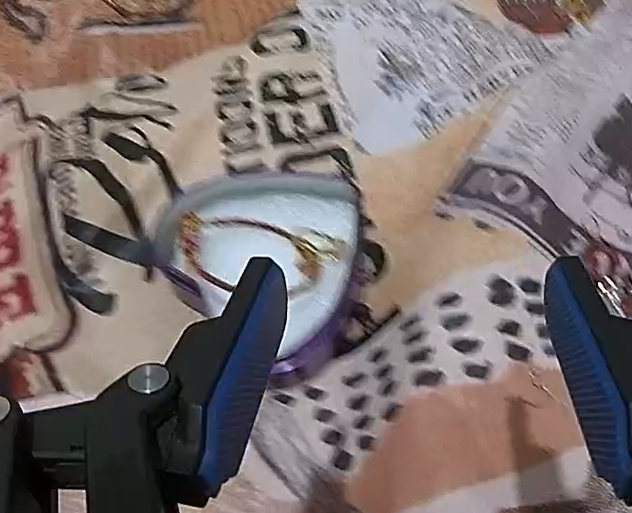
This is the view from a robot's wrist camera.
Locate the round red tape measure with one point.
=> I can't tell, because I don't see any round red tape measure.
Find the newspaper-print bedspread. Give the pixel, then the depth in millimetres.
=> (508, 106), 286mm
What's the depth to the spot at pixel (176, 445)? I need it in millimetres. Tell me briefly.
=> The camera is 78mm from the spot at pixel (176, 445).
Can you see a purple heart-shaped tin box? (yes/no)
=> yes
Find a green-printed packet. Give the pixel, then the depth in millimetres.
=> I can't spot any green-printed packet.
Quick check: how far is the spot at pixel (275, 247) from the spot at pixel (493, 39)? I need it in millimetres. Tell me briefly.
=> Around 201mm.
